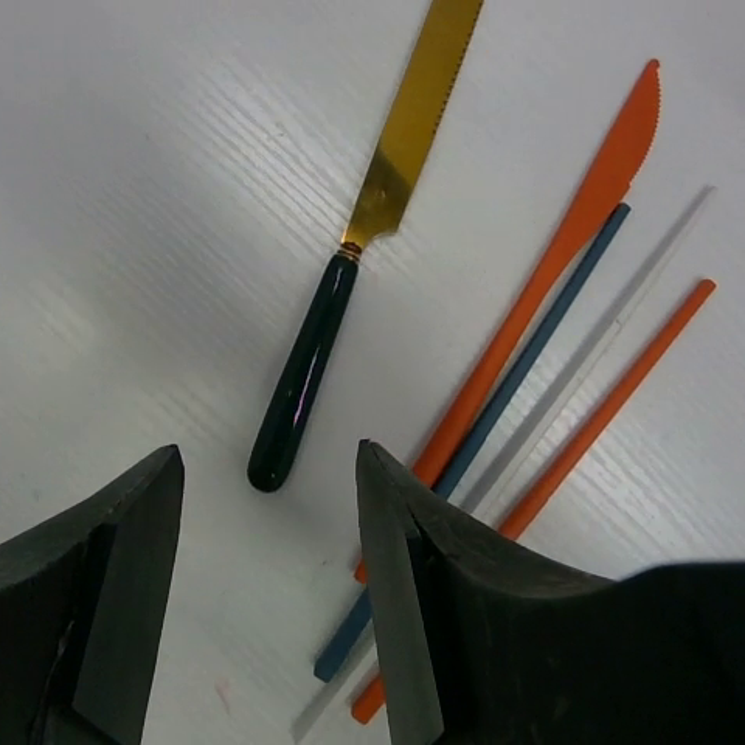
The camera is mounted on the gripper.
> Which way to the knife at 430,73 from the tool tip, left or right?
Right.
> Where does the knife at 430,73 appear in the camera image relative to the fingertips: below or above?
Above.
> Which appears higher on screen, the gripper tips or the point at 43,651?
The gripper tips.
